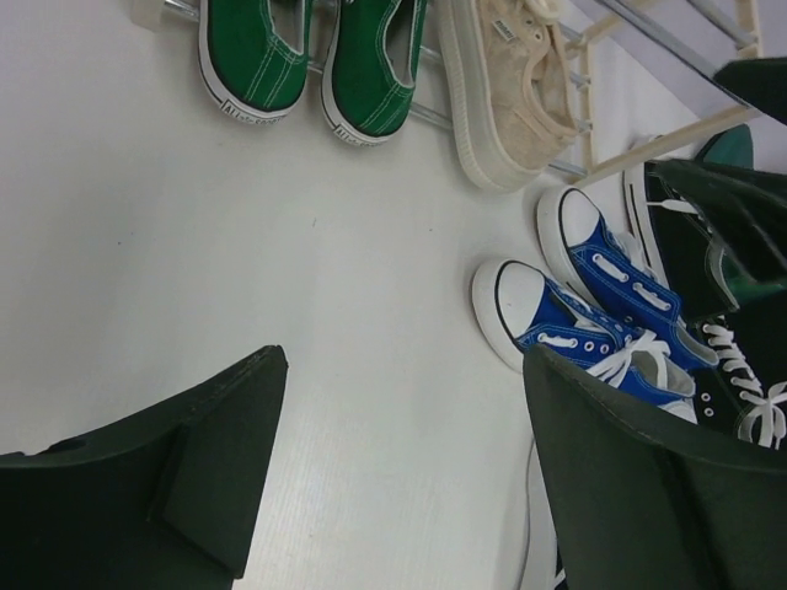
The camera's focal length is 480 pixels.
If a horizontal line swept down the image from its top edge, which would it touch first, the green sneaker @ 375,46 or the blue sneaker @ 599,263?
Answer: The green sneaker.
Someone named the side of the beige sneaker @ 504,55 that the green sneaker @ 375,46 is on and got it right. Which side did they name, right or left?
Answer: Left.
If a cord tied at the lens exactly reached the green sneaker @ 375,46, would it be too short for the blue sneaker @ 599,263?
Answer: Yes.
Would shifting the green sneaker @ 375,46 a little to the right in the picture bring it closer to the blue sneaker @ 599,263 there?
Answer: Yes.
